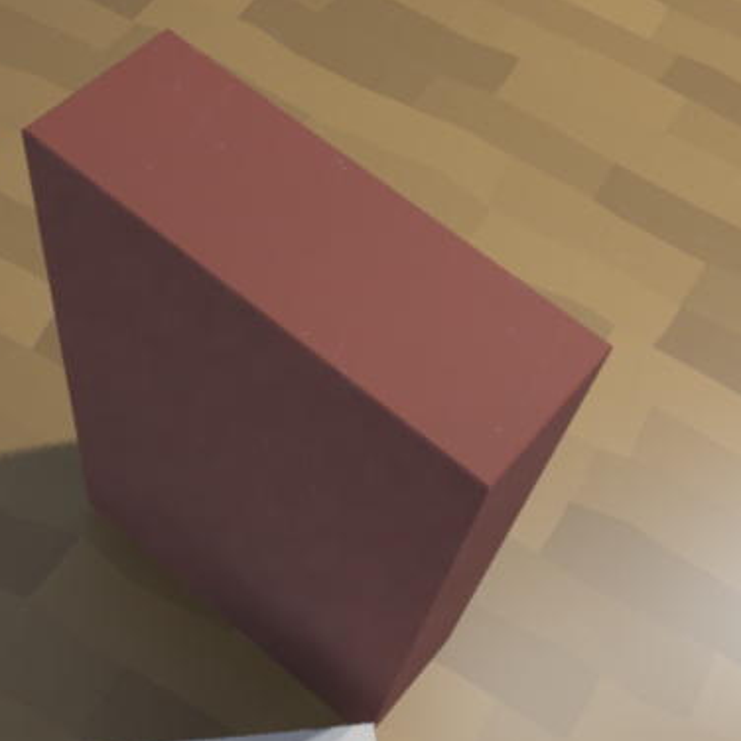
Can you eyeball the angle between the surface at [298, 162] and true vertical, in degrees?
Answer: 90 deg.
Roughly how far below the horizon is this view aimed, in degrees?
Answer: 58 deg.
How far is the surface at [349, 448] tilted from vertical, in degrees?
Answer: 0 deg.
